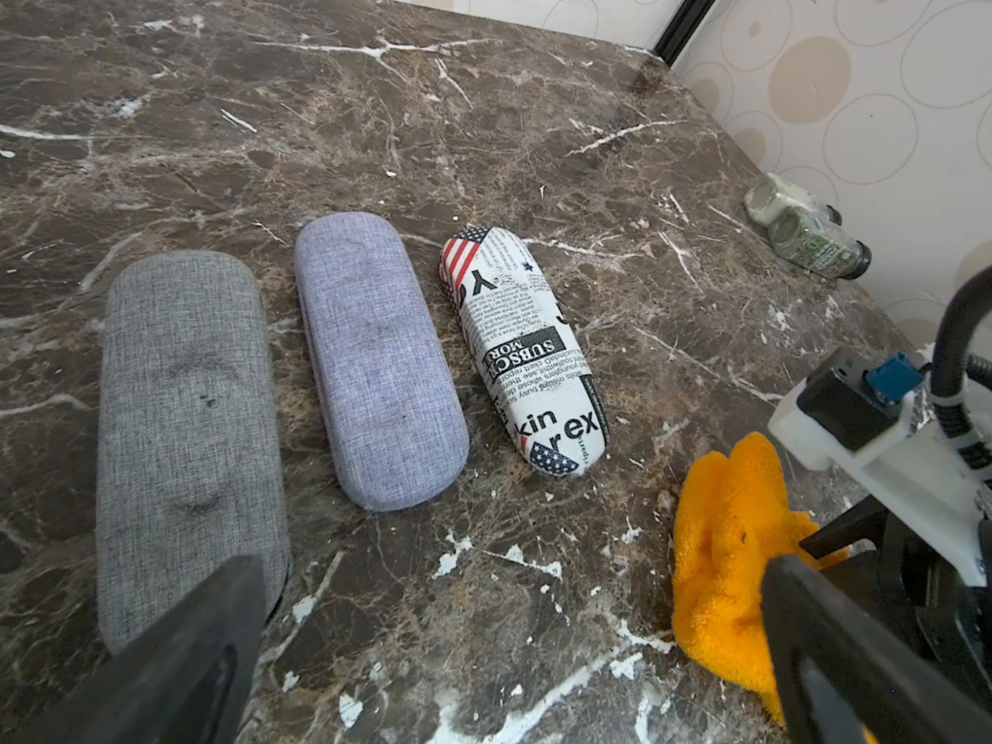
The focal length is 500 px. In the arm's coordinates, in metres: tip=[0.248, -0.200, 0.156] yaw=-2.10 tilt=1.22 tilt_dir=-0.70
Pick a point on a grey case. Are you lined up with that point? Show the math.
Grey case: at (394, 419)
Where the gripper would land if lowered vertically: (356, 676)
Offset right in the picture ≈ -0.007 m (measured parallel to the ground, though from here the point appears right of the landing spot)
Offset up in the picture ≈ 0.087 m
Picture right, in the arm's axes = (cos(yaw), sin(yaw)) = (cos(-2.10), sin(-2.10)) = (-0.505, -0.863)
Picture up, in the arm's axes = (-sin(yaw), cos(yaw)) = (0.863, -0.505)
Move = offset right × picture right + offset up × picture up = -0.007 × (-0.505, -0.863) + 0.087 × (0.863, -0.505) = (0.079, -0.038) m
Goal = tip + move = (0.248, -0.200) + (0.079, -0.038) = (0.327, -0.238) m
Length of the move = √(0.079² + (-0.038)²) = 0.088 m
Lined up (within 0.02 m)? 0.088 ≥ 0.02, so no
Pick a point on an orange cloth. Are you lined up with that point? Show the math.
Orange cloth: at (739, 527)
Where the gripper would land if lowered vertically: (356, 676)
Offset right in the picture ≈ 0.178 m
Offset up in the picture ≈ 0.062 m
Picture right, in the arm's axes = (cos(yaw), sin(yaw)) = (cos(-2.10), sin(-2.10)) = (-0.505, -0.863)
Picture up, in the arm's axes = (-sin(yaw), cos(yaw)) = (0.863, -0.505)
Move = offset right × picture right + offset up × picture up = 0.178 × (-0.505, -0.863) + 0.062 × (0.863, -0.505) = (-0.036, -0.185) m
Goal = tip + move = (0.248, -0.200) + (-0.036, -0.185) = (0.212, -0.385) m
Length of the move = √((-0.036)² + (-0.185)²) = 0.188 m
Lined up (within 0.02 m)? 0.188 ≥ 0.02, so no
